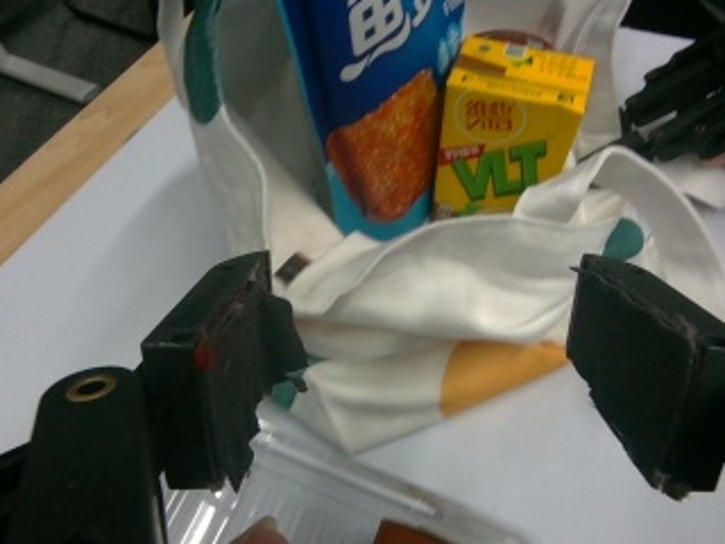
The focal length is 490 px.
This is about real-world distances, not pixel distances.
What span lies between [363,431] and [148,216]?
0.206m

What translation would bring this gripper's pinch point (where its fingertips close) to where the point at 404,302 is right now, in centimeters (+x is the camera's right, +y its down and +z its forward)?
(0.4, 0.5, 8.6)

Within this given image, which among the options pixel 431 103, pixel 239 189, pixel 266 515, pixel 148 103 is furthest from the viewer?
pixel 148 103

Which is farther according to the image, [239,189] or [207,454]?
[239,189]

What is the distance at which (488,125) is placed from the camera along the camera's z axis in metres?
0.234

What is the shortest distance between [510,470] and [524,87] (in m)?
0.179

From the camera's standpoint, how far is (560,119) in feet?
0.710

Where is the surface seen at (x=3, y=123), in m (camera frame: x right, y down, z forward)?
(-0.973, -0.403, 1.357)

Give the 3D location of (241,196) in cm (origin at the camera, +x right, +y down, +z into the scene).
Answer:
(-4.5, -2.8, 18.4)

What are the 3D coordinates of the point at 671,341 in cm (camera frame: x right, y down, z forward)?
(4.6, 1.0, 7.1)

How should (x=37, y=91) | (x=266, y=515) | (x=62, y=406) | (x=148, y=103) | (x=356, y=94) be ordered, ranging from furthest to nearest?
(x=37, y=91) > (x=148, y=103) > (x=266, y=515) > (x=356, y=94) > (x=62, y=406)

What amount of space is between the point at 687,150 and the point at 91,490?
313mm

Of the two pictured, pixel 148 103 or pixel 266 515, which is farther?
pixel 148 103

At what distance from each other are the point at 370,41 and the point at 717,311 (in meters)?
0.178

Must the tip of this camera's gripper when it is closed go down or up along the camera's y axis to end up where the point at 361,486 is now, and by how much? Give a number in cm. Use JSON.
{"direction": "down", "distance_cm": 9.4}

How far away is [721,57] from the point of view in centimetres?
27.0

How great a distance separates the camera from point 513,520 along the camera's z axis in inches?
8.69

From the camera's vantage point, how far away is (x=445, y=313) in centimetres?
19.7

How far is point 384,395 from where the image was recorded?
0.752 ft

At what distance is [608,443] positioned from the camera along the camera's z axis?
23.6cm

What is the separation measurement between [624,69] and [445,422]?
32.2cm

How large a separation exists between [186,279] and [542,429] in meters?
0.217

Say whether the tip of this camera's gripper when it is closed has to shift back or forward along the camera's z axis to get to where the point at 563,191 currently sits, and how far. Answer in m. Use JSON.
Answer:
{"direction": "forward", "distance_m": 0.075}

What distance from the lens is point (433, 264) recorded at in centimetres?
20.5

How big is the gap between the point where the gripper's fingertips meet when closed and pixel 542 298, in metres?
0.118

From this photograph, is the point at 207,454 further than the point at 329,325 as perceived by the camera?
No

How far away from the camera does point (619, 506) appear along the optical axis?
22.1 cm
